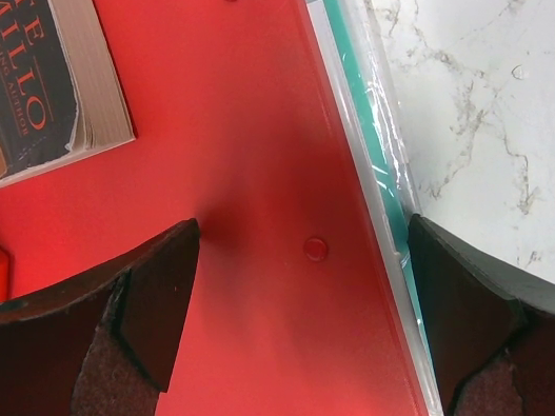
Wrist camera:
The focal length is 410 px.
[request] I need to know whether the book at <44, 104> is less than 23 cm from the hand's fingertips. (Y/N)
[reply] Y.
[request] Compute the depth of the dark cover at <17, 71> in camera coordinates.
[reply] Approximately 15.4 cm.
[request] Where does the red plastic folder at <293, 341> sit laterally compared with the fingertips?
[reply] Left by 0.4 cm.
[request] How should I move, left or right, to get my gripper in line with the dark cover at <17, 71>?
[reply] Left.
